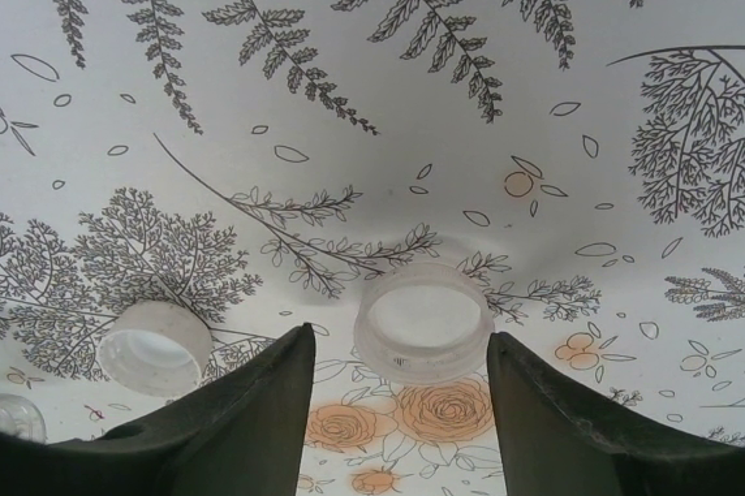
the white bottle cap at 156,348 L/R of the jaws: left
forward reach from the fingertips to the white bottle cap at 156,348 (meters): 0.005
